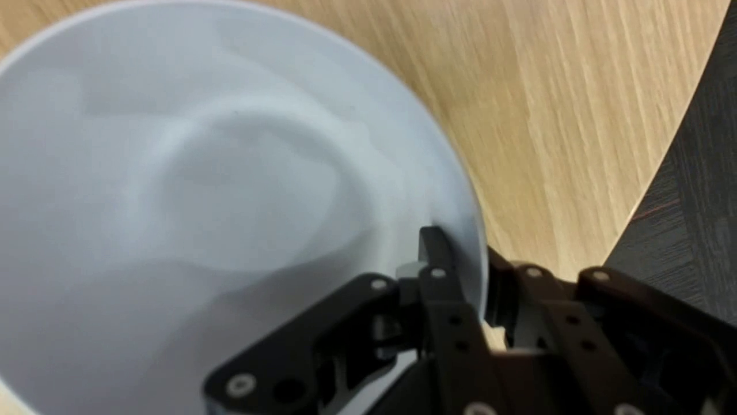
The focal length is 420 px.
I want to know how far the point at (664, 18) is from the camera. Give it in centimetres. No need to be exact. Use a full sentence. -> The image puts the point at (664, 18) at a depth of 18 centimetres.
How far into the scene is the point at (239, 362), counting from the camera (centimetres)? No need to be exact. Use a full sentence. -> The point at (239, 362) sits 9 centimetres from the camera.
quick q: the point at (82, 285) under 8 centimetres from the cam? -> No
What distance separates the point at (44, 234) from the camera (centimetres)? No need to be exact. Use a full sentence. -> The scene depth at the point at (44, 234) is 13 centimetres.
